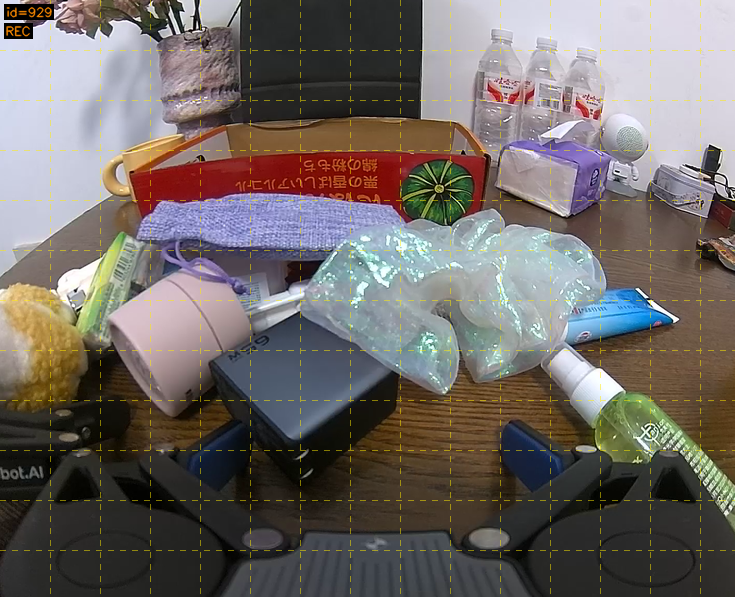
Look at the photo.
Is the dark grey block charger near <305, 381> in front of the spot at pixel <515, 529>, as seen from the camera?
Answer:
Nope.
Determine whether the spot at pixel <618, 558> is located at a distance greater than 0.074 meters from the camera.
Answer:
Nope.
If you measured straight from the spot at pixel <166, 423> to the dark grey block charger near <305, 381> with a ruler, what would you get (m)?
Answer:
0.079
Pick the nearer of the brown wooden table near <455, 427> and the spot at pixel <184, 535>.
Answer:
spot at pixel <184, 535>
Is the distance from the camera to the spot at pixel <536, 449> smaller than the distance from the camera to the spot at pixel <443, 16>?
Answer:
Yep.
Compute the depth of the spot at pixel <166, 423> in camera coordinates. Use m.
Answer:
0.155
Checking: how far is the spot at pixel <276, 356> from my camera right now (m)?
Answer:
0.147
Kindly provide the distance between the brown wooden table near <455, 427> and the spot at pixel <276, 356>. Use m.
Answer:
0.081
